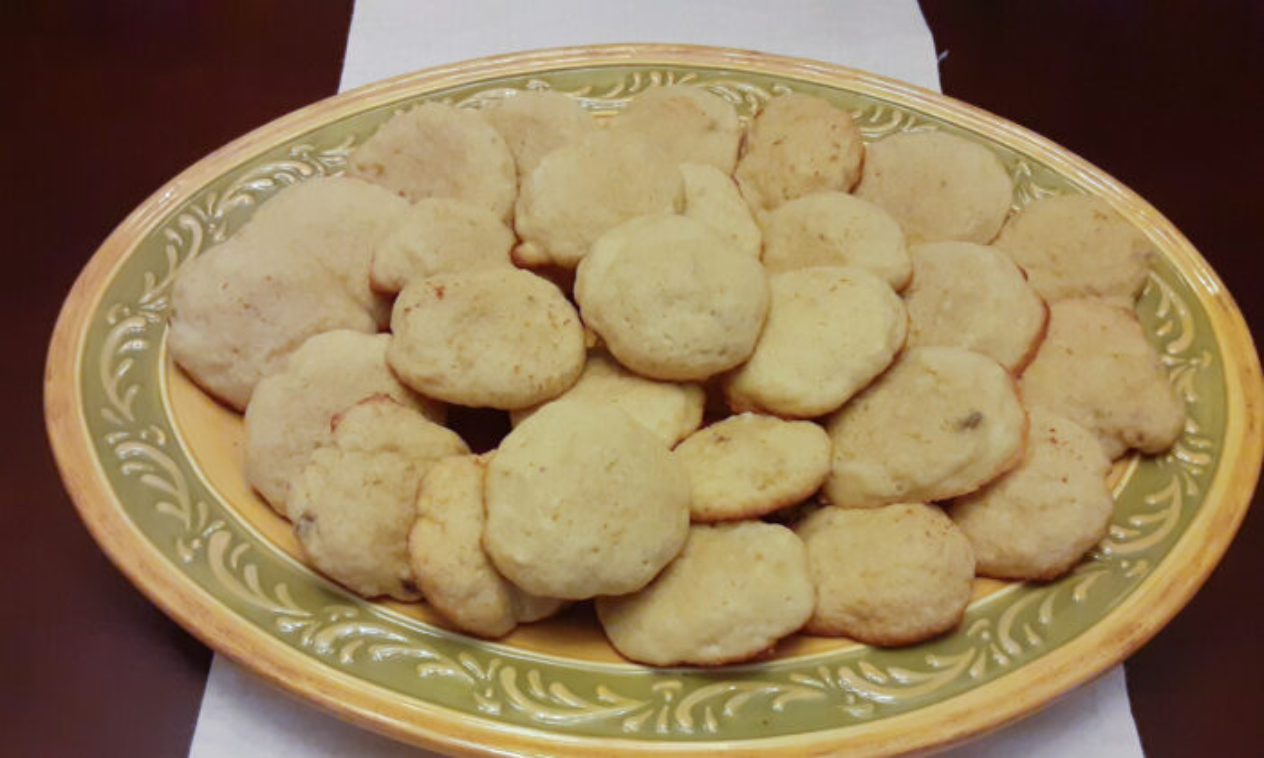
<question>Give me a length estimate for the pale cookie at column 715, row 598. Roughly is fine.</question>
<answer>6 cm</answer>
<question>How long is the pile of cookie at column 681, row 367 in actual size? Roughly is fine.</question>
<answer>33 cm</answer>
